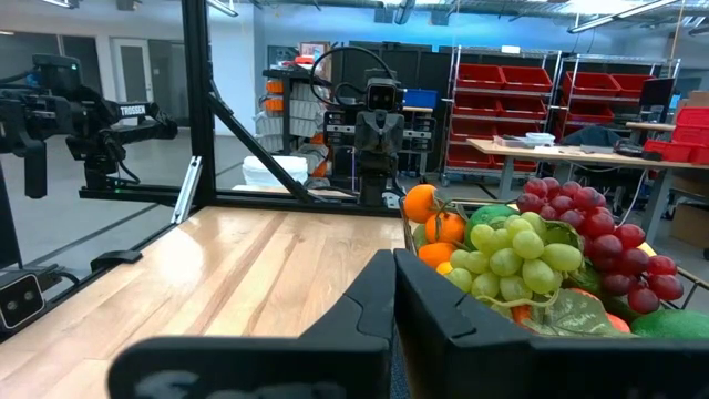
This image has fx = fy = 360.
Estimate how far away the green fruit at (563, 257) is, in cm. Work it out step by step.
Actual size ≈ 2.3 cm
Endpoints: (544, 249), (580, 265)
Size in the image = √((580 - 544)² + (265 - 249)²) = 39 px
Depth = focal length · actual size / size in the image = 360 · 2.3 / 39 = 21.2 cm
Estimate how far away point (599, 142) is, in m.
2.953
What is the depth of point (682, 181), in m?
2.829
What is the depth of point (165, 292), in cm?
44.4
